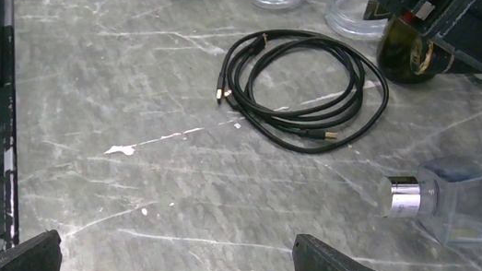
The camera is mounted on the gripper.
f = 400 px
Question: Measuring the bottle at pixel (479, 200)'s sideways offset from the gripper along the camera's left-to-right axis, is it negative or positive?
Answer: positive

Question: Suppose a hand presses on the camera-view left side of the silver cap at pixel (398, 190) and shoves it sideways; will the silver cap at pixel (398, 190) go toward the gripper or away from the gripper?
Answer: away from the gripper

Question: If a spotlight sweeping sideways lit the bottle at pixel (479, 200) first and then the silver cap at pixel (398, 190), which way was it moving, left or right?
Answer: left

